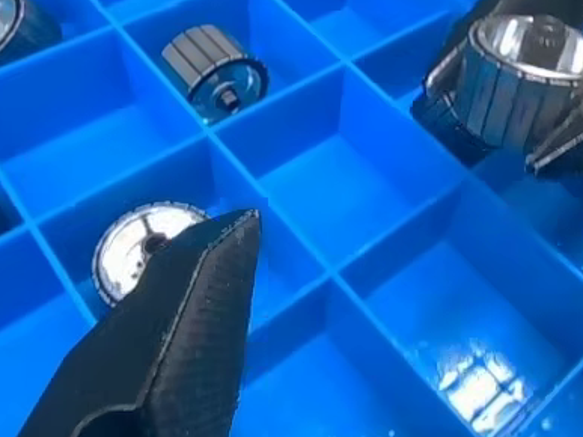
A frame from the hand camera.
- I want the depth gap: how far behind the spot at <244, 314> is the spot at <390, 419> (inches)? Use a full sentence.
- Relative to the camera, the spot at <390, 419> is deeper than the spot at <244, 314> by 2.4 inches.
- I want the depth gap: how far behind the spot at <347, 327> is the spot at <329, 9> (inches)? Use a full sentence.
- Relative to the camera, the spot at <329, 9> is deeper than the spot at <347, 327> by 3.6 inches.
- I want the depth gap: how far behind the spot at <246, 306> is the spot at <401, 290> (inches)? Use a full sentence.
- Relative to the camera, the spot at <401, 290> is deeper than the spot at <246, 306> by 3.2 inches.
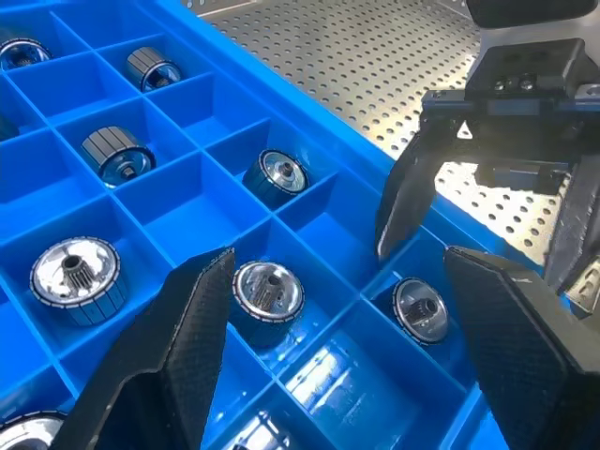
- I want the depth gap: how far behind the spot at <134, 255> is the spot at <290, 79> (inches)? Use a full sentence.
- Relative to the camera, the spot at <290, 79> is deeper than the spot at <134, 255> by 6.3 inches.
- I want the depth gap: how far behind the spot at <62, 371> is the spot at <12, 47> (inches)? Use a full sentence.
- Relative to the camera, the spot at <12, 47> is deeper than the spot at <62, 371> by 4.1 inches.
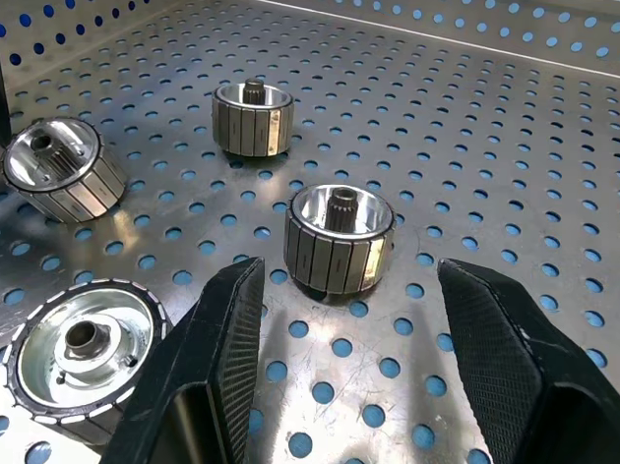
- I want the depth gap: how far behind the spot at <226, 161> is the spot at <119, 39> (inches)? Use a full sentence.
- Relative to the camera, the spot at <119, 39> is deeper than the spot at <226, 161> by 3.1 inches.
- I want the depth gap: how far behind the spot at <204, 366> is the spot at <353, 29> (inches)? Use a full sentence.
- Relative to the camera, the spot at <353, 29> is deeper than the spot at <204, 366> by 8.8 inches.
